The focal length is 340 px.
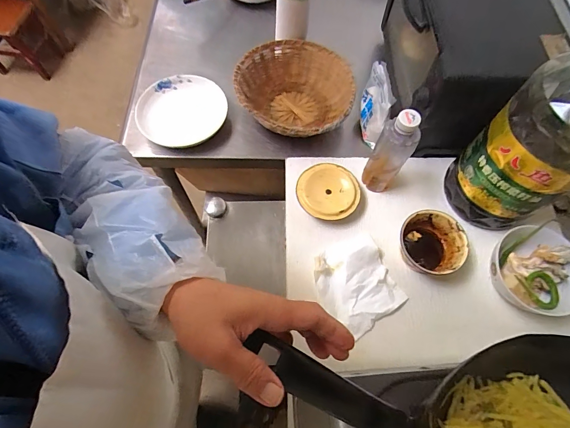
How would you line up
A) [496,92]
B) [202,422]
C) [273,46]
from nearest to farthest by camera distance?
[496,92]
[273,46]
[202,422]

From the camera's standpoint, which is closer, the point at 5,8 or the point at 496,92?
the point at 496,92

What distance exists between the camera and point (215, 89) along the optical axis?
2.342 feet

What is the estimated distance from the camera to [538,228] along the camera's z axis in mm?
548

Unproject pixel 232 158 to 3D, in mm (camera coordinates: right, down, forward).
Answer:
(-106, -112, 677)

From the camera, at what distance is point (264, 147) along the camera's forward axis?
2.251 feet

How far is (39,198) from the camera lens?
26.9 centimetres

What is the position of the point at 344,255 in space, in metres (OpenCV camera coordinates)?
(0.101, 0.070, 0.569)

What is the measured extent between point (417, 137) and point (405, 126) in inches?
1.34

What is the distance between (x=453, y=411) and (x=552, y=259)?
0.31m

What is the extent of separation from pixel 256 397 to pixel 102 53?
2.08 meters

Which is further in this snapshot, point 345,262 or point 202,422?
point 202,422

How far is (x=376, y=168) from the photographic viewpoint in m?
0.57

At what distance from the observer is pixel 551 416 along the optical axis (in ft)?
1.16

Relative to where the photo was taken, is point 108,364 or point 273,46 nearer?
point 108,364

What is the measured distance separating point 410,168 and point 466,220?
0.14 metres

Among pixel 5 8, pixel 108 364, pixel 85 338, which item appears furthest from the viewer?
pixel 5 8

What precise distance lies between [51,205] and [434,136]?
23.54 inches

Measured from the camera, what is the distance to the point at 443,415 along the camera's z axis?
1.182ft

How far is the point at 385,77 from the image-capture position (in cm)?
59.7

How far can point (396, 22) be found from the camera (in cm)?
72.8

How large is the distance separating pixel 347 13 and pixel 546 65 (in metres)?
0.64

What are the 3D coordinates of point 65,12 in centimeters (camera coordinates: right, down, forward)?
(-114.8, -105.2, 175.6)
